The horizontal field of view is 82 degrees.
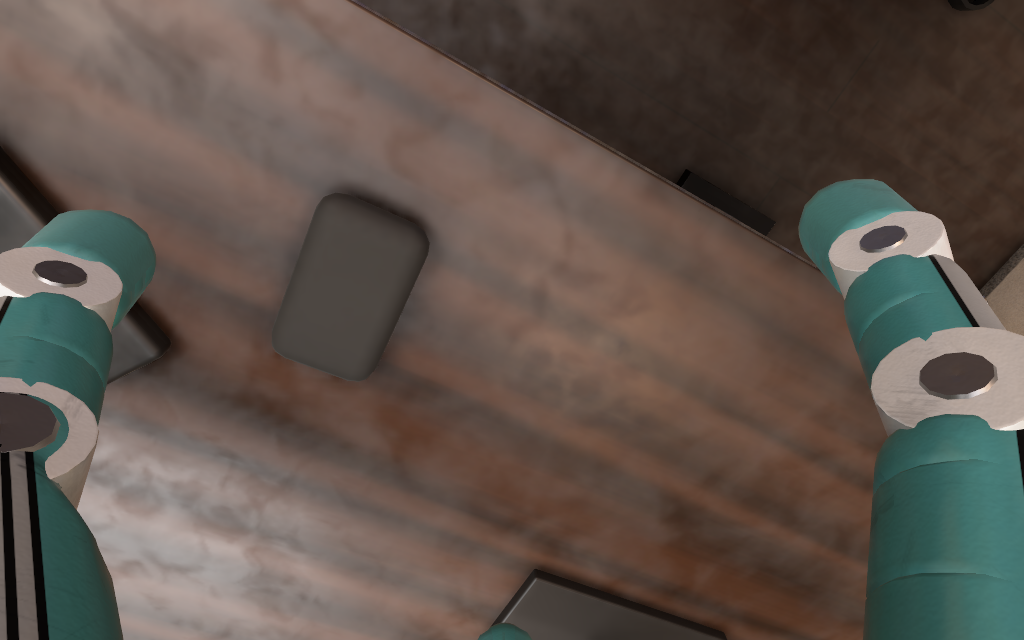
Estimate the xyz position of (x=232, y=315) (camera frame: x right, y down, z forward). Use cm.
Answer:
(-15.7, -0.3, 33.1)

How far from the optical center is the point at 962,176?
1.111m

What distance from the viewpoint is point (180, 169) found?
11.58 inches

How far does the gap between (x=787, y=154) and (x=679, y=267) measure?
881 millimetres

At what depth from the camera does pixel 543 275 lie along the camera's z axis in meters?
0.332

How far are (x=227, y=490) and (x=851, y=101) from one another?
1.132m

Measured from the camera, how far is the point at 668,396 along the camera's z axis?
1.230 ft

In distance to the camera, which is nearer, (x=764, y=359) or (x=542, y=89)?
(x=764, y=359)

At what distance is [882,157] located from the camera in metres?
1.084

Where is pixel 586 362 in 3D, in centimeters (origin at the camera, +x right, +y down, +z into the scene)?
(4.5, 2.6, 36.0)

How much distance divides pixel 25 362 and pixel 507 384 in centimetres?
29.8

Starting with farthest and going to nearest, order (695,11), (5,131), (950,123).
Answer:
(950,123), (695,11), (5,131)

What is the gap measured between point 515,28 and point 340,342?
2.636 ft

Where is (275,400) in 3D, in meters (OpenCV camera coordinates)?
(-0.143, 0.049, 0.357)

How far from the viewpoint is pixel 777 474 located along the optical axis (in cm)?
41.0

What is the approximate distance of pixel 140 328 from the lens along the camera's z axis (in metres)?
0.314

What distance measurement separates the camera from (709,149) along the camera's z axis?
1.057 m

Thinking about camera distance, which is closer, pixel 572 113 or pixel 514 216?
pixel 514 216

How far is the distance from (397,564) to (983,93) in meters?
1.250

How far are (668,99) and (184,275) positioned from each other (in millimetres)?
900

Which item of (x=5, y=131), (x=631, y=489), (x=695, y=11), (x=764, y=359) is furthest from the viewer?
(x=695, y=11)

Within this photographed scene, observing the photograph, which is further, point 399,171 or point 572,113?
point 572,113

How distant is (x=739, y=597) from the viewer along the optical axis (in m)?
0.465
